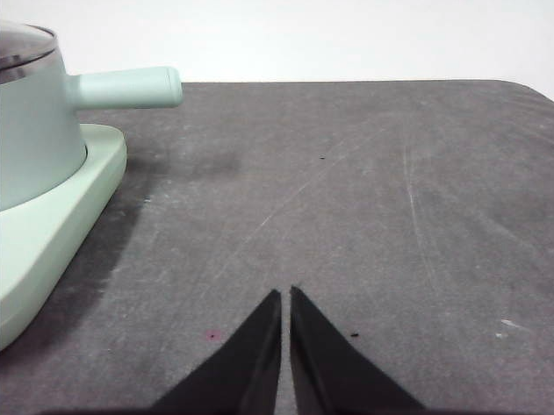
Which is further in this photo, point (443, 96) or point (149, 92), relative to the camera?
point (443, 96)

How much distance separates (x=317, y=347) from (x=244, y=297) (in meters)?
0.20

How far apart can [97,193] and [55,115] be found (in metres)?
0.06

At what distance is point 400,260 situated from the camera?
30.8cm

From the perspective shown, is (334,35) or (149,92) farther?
(334,35)

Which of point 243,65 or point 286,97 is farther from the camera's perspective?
point 243,65

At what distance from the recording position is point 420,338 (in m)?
0.25

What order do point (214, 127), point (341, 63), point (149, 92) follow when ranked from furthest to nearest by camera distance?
point (341, 63) > point (214, 127) > point (149, 92)

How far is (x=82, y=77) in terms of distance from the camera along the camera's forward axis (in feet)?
0.99

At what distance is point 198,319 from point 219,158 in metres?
0.23

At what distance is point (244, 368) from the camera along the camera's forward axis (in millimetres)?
78

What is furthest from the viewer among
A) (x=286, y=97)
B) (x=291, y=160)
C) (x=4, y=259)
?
(x=286, y=97)

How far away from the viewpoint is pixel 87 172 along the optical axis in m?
0.31

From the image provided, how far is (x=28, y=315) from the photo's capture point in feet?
0.74

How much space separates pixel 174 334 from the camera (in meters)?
0.25

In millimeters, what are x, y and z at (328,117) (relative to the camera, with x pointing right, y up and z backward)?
(73, 128, -558)

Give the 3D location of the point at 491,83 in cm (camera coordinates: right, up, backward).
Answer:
(37.4, 21.6, -68.8)

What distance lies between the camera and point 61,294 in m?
0.28

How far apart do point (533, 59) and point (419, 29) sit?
0.21m

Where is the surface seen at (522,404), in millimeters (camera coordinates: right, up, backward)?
(133, -107, -212)

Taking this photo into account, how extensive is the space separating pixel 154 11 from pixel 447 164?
0.50 meters

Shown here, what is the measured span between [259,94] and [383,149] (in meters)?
0.25

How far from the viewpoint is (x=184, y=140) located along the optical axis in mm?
492
